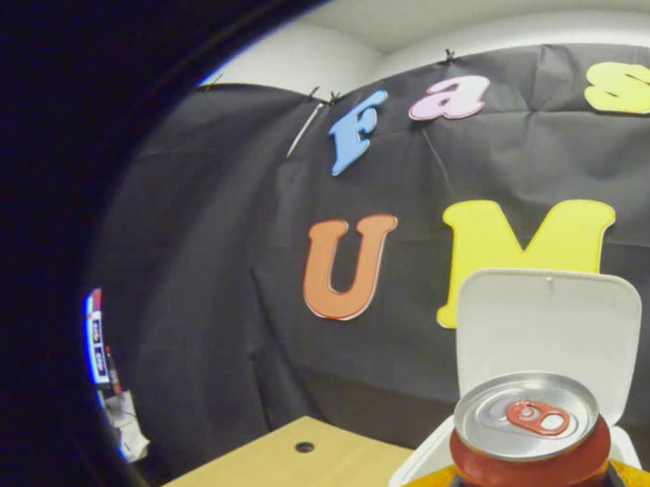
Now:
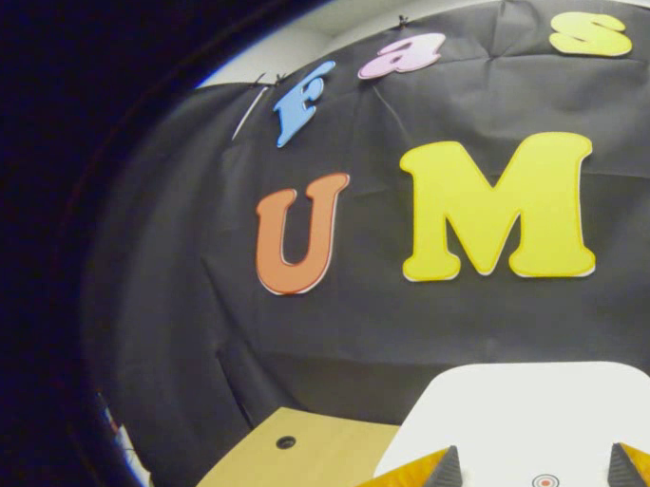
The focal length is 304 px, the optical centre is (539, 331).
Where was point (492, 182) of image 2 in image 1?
[523, 246]
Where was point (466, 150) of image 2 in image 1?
[502, 210]
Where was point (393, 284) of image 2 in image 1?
[428, 327]
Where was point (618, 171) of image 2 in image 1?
[638, 241]
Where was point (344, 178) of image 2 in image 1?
[392, 221]
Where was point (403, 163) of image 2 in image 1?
[445, 217]
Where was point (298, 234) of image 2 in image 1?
[346, 266]
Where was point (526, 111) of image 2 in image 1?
[558, 175]
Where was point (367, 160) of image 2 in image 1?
[414, 206]
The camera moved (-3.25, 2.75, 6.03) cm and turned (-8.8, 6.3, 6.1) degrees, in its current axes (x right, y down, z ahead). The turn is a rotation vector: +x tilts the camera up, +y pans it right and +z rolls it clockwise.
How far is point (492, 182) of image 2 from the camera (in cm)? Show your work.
Same point in image 1: (523, 246)
Lens distortion: too large to triangulate
Depth ≈ 45.8 cm
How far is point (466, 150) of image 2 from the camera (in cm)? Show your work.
Same point in image 1: (502, 210)
Lens distortion: too large to triangulate
Depth ≈ 44.1 cm
